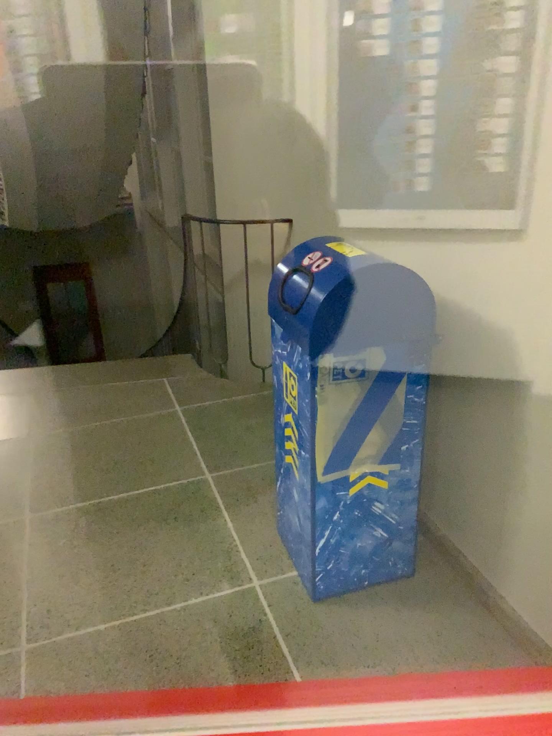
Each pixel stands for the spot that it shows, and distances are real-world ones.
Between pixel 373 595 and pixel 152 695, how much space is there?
5.34 ft

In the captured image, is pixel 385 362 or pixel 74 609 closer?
pixel 385 362

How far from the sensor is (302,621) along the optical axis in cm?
187

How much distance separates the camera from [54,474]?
2.60 metres

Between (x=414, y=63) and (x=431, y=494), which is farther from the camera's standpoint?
(x=431, y=494)

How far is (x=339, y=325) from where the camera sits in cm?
112

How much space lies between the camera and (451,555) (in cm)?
210

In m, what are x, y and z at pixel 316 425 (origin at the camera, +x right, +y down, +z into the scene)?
(0.12, 0.18, 1.71)

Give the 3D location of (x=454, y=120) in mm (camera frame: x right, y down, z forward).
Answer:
(508, -677, 1733)

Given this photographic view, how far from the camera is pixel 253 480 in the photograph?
968 mm

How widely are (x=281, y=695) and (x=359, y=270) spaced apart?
4.24 ft

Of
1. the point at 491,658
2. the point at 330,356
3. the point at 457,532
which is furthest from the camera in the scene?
the point at 457,532

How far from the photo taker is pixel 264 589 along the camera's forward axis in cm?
185

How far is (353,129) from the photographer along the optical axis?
2.31m

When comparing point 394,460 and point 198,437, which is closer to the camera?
point 198,437

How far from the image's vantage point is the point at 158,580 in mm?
1630

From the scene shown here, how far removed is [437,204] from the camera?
189 cm

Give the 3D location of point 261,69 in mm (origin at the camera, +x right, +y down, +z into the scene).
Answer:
(-69, -1524, 3207)

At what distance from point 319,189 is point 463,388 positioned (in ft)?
4.04

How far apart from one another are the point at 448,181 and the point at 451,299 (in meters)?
0.35

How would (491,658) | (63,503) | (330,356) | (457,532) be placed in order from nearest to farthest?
(330,356) < (491,658) < (457,532) < (63,503)

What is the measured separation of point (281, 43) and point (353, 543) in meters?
2.33

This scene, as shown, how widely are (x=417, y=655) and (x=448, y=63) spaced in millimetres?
1673
